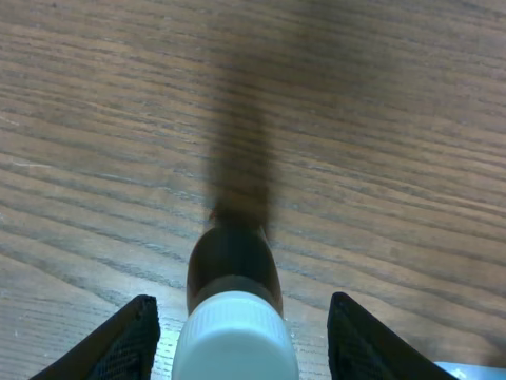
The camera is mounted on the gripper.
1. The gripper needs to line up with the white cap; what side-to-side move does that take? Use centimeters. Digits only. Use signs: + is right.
+0.1
